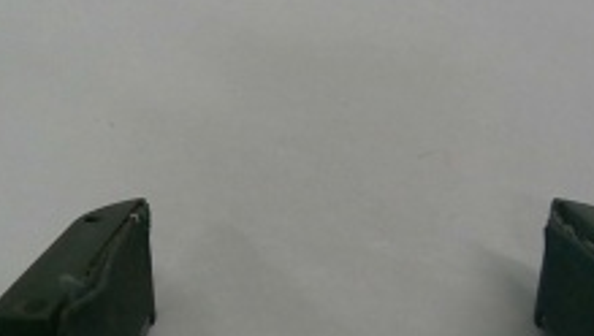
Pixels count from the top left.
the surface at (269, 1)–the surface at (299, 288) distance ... 8.4 centimeters
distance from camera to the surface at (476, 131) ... 14.4 centimeters
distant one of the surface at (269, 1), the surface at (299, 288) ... the surface at (269, 1)
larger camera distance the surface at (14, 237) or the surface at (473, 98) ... the surface at (473, 98)
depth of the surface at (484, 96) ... 15.0 centimeters
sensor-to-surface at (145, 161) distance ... 13.8 centimeters
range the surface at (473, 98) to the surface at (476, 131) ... 1.0 centimeters
